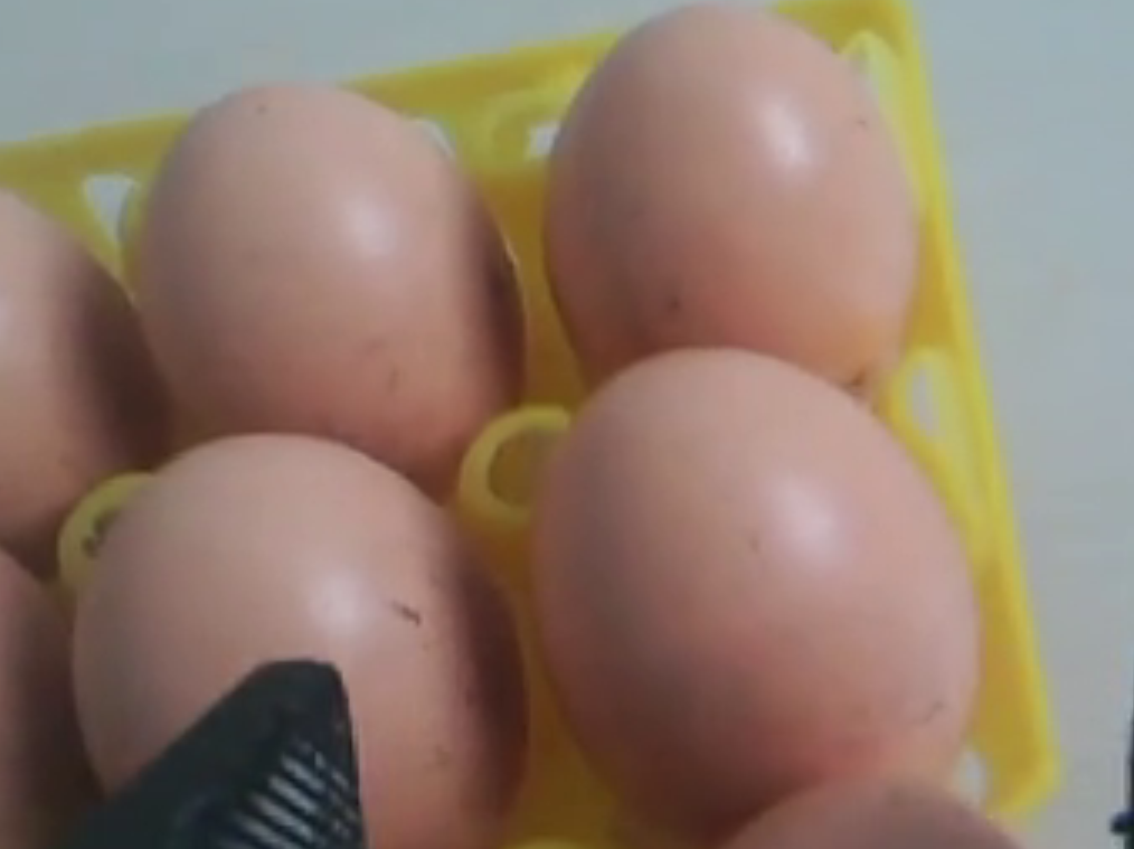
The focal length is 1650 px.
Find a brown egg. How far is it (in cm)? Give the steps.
Pixel: (749, 575)
Endpoints: (543, 634), (951, 524)
Size in the image = √((951 - 543)² + (634 - 524)²) = 423 px
Physical size ≈ 4.0 cm
Depth = focal length × physical size / size in the image = 1650 × 4.0 / 423 = 15.6 cm
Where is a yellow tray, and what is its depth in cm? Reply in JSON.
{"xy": [498, 109], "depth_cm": 20.8}
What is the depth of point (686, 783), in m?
0.146
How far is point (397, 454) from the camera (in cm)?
18.2
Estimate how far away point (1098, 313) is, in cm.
23.0
